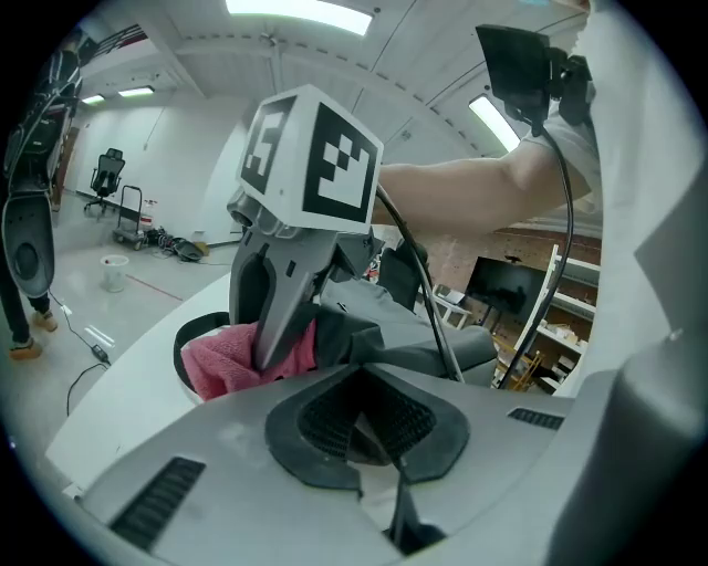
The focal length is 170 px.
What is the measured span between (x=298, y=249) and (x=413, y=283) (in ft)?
3.537

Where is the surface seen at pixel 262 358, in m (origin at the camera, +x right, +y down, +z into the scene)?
(-0.080, 0.064, 0.122)

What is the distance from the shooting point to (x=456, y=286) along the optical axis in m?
3.270

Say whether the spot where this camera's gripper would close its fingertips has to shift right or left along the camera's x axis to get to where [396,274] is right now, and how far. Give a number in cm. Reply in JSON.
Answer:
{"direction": "right", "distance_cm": 21.3}

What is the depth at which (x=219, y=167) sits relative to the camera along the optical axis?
1972 mm

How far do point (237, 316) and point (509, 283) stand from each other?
300.3cm

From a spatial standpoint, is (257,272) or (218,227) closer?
(257,272)

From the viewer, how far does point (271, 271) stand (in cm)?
12.0

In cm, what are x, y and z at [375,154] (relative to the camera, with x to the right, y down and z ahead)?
(1.2, -9.3, 10.3)

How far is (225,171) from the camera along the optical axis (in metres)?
2.185

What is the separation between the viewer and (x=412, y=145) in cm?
218.7

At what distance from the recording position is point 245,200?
110 millimetres

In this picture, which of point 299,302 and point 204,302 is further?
point 204,302

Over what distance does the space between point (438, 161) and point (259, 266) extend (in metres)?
3.305

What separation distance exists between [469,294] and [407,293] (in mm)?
2199

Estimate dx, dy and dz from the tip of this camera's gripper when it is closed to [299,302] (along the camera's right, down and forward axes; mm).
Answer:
(-50, -39, 4)

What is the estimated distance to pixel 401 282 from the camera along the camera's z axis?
999 millimetres

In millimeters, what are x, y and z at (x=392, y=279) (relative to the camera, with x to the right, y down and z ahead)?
(189, -19, 924)

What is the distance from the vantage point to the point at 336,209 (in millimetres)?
98

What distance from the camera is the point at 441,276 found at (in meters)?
3.725

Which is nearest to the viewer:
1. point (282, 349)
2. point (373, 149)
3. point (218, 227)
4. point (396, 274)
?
point (373, 149)

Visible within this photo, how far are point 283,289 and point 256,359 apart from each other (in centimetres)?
7.1

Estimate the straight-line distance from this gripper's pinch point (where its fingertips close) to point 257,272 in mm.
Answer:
119

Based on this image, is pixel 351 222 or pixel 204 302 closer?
pixel 351 222

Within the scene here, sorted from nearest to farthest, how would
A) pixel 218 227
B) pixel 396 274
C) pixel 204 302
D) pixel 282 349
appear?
pixel 282 349 < pixel 204 302 < pixel 396 274 < pixel 218 227

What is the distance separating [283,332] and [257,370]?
2.00 inches
